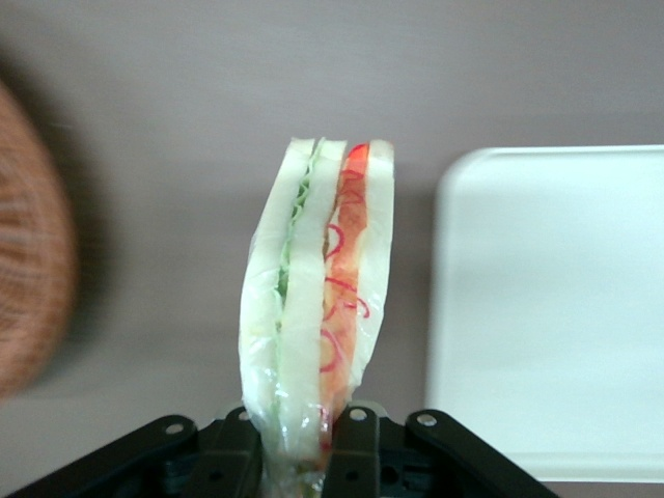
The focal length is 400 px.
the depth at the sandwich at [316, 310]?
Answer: 0.116m
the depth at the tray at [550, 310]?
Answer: 0.294m
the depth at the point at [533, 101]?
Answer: 0.256m
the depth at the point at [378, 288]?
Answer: 0.122m
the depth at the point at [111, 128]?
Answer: 0.267m
